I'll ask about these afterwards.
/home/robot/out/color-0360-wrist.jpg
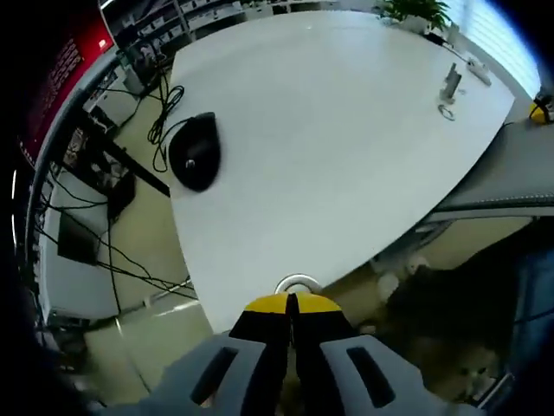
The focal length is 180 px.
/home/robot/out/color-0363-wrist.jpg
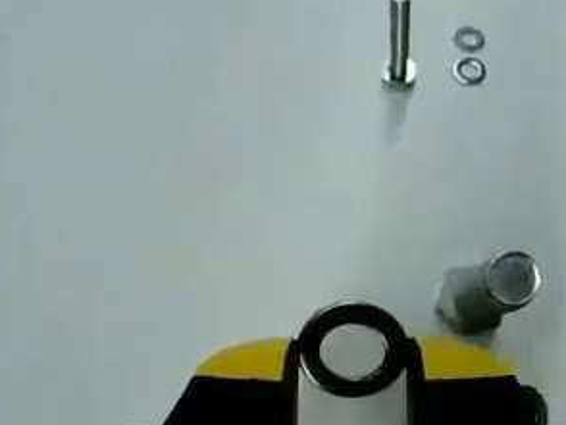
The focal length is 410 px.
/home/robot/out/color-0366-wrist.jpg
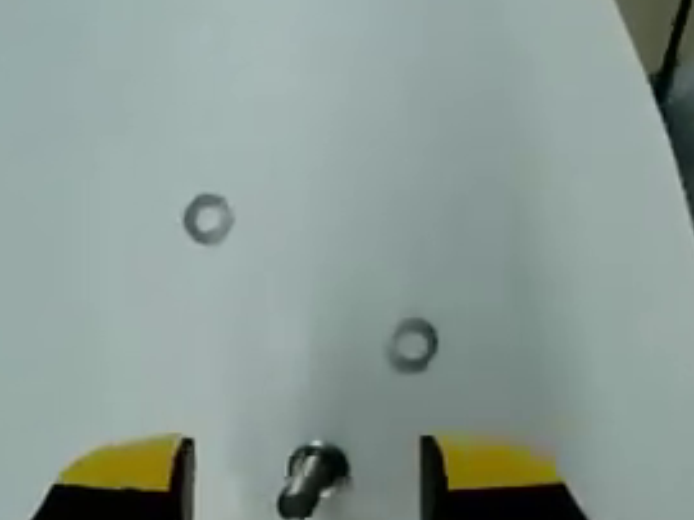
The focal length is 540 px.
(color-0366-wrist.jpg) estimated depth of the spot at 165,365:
19.0 centimeters
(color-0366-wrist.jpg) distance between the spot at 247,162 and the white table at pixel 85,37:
11.0 centimeters
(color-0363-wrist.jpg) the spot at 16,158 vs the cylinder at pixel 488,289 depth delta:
15.7 centimeters
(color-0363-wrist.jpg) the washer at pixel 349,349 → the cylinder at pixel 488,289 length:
8.3 centimeters
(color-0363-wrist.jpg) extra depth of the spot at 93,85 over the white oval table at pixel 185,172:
4.3 centimeters
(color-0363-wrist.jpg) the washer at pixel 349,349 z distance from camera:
17.5 centimeters
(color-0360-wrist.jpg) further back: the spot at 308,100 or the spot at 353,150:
the spot at 308,100
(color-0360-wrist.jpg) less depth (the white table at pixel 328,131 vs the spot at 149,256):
the white table at pixel 328,131
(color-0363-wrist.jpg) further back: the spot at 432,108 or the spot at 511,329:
the spot at 432,108
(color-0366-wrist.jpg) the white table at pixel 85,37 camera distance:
22.0 centimeters
